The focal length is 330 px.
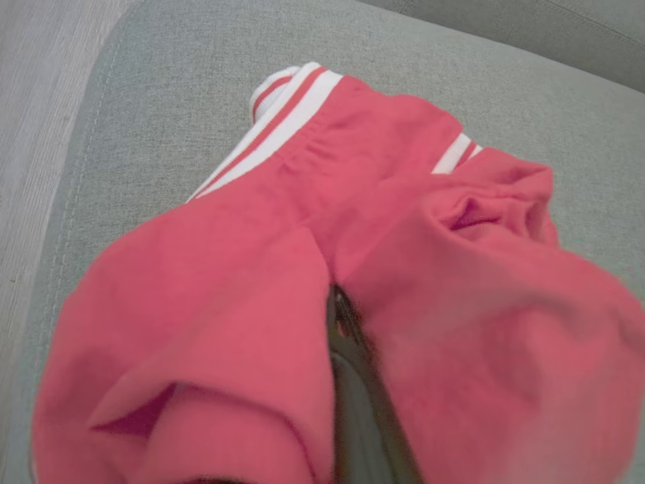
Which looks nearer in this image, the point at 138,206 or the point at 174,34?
the point at 138,206

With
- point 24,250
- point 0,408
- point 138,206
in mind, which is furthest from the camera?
point 24,250

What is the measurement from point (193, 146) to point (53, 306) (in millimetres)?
124

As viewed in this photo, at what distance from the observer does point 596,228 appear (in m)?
0.309

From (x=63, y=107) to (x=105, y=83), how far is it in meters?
0.439

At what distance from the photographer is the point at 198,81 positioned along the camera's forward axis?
0.252 meters

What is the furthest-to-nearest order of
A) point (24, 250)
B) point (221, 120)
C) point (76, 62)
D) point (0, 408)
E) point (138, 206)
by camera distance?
point (76, 62) → point (24, 250) → point (0, 408) → point (221, 120) → point (138, 206)

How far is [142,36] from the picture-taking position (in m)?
0.266

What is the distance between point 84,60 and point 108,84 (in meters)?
0.499

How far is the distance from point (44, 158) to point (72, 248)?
1.534ft

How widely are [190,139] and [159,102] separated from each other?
0.041m

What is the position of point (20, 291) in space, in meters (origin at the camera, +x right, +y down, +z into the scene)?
(-0.425, 0.070, 0.461)

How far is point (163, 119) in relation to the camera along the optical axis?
0.233 meters

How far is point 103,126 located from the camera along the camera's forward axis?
228 mm

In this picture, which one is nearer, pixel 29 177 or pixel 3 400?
pixel 3 400

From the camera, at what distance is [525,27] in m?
0.453

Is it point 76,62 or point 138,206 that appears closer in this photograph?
point 138,206

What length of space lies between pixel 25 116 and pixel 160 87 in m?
0.481

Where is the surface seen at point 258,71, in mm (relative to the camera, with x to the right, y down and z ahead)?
(-51, -135, 267)

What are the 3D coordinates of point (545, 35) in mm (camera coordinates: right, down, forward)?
(310, -287, 464)

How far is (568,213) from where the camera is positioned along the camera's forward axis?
11.82 inches

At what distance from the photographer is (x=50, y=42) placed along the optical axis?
59.1 centimetres

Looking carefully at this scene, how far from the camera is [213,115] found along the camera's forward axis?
240 mm
